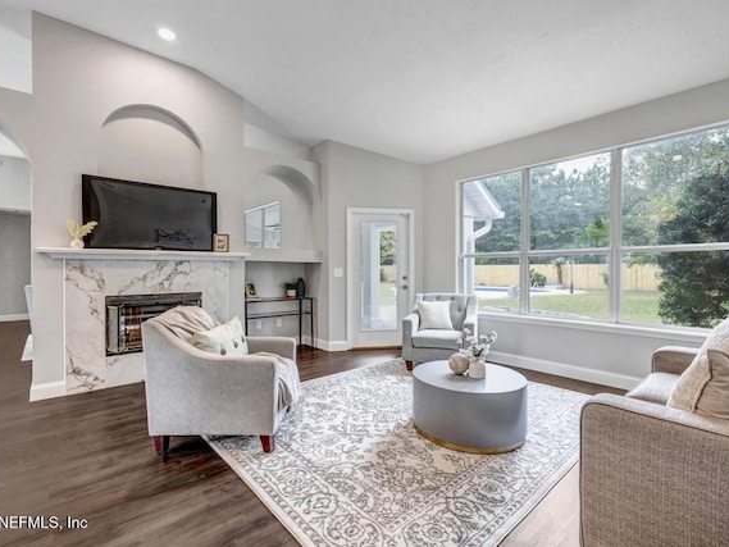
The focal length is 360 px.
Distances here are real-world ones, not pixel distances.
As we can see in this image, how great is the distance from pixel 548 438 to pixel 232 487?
2067 mm

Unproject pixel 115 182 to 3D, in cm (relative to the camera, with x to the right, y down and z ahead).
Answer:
(-248, -91, 349)

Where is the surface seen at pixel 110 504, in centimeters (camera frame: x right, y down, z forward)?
(-127, 116, 175)

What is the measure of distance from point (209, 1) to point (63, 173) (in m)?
2.04

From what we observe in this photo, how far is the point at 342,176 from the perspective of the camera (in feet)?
16.9

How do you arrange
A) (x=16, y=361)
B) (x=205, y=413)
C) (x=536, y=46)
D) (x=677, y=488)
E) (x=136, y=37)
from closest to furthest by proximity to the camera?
1. (x=677, y=488)
2. (x=205, y=413)
3. (x=536, y=46)
4. (x=136, y=37)
5. (x=16, y=361)

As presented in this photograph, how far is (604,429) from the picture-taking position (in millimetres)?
1360

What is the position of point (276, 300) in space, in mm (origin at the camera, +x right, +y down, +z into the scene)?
(-1293, 391, 5169)

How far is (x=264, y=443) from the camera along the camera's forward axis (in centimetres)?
224

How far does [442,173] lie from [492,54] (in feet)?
7.61

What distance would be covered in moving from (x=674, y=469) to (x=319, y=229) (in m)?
4.54

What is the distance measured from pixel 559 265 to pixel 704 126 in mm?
1701

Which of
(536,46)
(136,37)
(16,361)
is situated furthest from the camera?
(16,361)

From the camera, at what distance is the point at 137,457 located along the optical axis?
2185 mm

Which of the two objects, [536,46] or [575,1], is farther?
[536,46]

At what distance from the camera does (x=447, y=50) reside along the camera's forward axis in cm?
301

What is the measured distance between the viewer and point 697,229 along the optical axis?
3.31 m

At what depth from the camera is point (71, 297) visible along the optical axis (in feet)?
10.8

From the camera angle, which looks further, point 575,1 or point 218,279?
point 218,279

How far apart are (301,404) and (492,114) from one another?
3540 mm

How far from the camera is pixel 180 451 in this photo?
2.28 m

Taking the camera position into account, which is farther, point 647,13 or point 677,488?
point 647,13

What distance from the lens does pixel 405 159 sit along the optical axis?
540 cm
